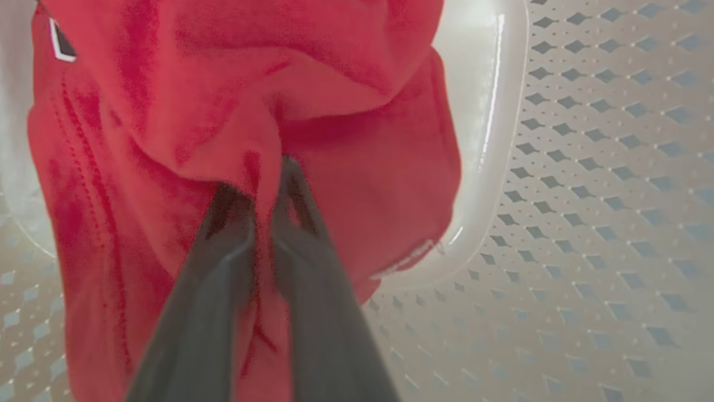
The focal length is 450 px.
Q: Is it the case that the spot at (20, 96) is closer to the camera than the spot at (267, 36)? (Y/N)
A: N
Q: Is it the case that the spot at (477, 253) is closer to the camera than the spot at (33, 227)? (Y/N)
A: N
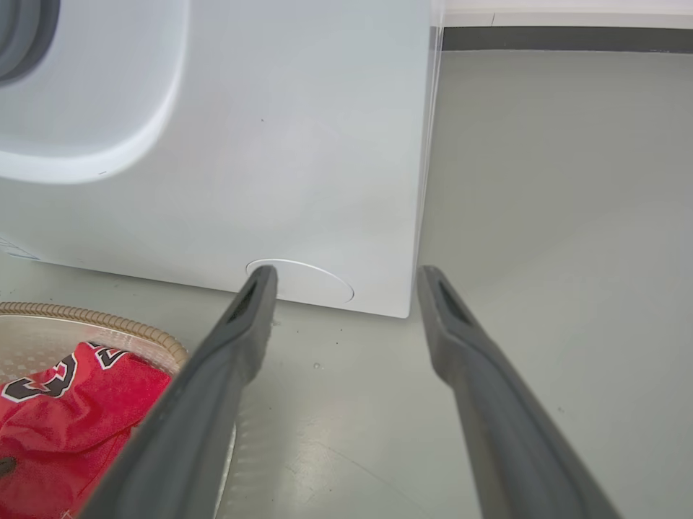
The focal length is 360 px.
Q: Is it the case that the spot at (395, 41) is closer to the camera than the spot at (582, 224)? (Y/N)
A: Y
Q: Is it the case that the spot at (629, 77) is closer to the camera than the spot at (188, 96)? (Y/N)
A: N
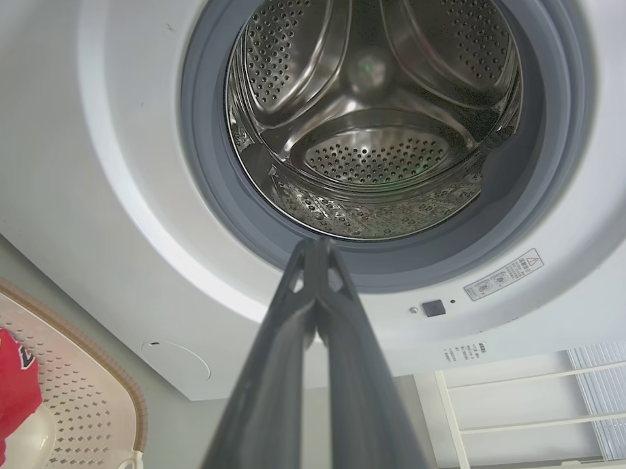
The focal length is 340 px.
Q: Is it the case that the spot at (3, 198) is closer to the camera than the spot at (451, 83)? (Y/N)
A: Y
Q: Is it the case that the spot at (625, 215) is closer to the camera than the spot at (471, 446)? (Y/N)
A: Y
